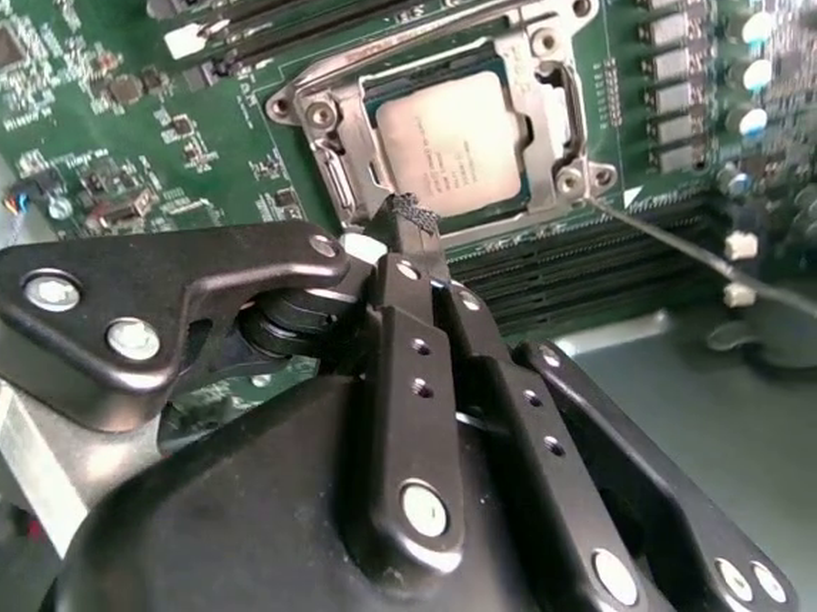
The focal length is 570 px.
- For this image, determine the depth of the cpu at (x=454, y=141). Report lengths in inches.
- It's about 6.9 inches away.
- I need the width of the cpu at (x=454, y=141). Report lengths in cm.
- Probably around 4.1 centimetres.
